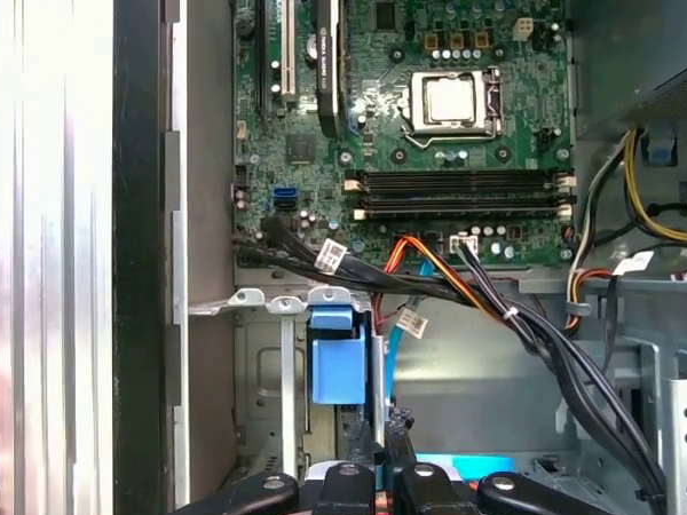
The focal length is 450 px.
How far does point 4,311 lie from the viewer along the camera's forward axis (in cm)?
34.9

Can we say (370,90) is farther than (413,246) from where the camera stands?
Yes

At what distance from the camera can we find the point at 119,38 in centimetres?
17.4

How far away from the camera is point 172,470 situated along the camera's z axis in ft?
0.566

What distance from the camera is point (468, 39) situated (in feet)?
1.081

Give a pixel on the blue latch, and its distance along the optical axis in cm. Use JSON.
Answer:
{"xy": [337, 365], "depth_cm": 18.4}

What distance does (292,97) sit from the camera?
324 mm

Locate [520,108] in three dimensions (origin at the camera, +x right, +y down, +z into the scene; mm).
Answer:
(129, -109, 327)

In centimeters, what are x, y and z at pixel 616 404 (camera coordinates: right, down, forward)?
(13.9, 7.5, 22.5)

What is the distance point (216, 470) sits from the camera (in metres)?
0.272

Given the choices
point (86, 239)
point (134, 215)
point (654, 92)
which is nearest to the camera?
point (134, 215)

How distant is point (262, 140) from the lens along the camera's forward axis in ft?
1.083

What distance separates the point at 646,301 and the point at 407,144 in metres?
0.181

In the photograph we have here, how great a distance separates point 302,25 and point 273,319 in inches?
8.54

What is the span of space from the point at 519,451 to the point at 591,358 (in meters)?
0.124

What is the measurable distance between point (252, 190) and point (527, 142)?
202mm

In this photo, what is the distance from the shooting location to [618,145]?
316 millimetres

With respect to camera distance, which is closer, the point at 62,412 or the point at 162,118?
the point at 162,118
